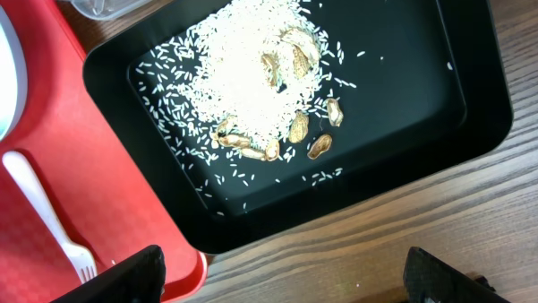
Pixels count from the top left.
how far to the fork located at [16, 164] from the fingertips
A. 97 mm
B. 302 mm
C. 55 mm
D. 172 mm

B

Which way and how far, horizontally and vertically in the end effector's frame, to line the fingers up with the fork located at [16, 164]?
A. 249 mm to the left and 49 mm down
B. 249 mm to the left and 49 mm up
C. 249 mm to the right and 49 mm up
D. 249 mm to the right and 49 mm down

A

